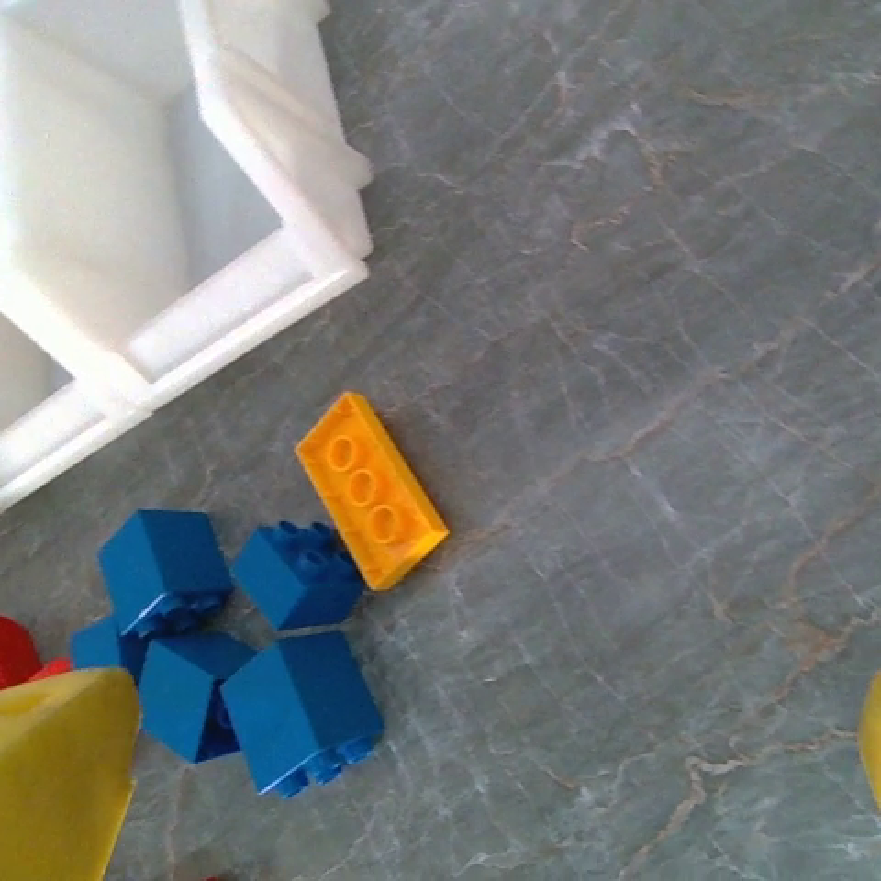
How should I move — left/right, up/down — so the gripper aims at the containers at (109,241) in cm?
left: 16.4 / up: 1.5
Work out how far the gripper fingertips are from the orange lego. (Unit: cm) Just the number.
15.8
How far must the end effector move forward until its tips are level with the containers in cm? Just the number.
23.5
